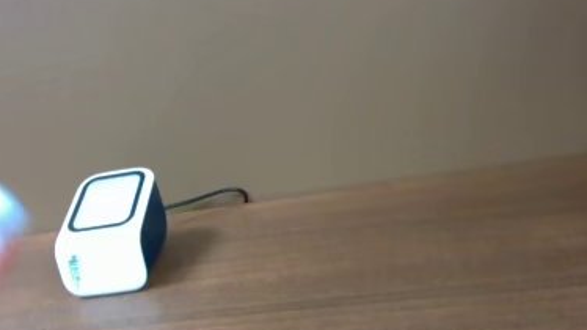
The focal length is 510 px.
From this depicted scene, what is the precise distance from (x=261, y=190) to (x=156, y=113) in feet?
0.52

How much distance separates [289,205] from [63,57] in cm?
31.4

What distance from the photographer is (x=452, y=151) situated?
612 mm

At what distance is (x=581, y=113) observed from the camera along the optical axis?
0.59 metres

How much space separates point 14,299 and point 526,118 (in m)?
0.60

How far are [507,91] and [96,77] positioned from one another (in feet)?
1.55

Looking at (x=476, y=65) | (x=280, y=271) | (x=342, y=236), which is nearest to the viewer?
(x=280, y=271)

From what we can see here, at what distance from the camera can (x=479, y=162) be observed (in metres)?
0.61

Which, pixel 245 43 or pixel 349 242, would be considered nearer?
pixel 349 242

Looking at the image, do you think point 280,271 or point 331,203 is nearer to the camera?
point 280,271

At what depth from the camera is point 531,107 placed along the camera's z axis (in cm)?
58.8

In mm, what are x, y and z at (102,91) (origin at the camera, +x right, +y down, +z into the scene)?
(-226, -85, 611)

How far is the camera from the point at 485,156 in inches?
24.12

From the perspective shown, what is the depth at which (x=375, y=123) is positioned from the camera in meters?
0.61

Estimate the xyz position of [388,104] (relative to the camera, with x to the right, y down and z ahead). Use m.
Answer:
(0.110, -0.069, 0.596)

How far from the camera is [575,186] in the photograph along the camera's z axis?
53.2 cm

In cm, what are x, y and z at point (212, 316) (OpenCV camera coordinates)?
(-7.0, 13.1, 43.3)

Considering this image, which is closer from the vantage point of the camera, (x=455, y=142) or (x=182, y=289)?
(x=182, y=289)

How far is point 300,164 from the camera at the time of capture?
2.068 feet

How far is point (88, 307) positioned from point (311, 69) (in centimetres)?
34.4

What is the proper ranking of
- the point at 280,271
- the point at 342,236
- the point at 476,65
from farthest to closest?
the point at 476,65 > the point at 342,236 > the point at 280,271

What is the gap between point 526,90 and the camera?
58.1 cm

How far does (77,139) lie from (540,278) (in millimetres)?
536
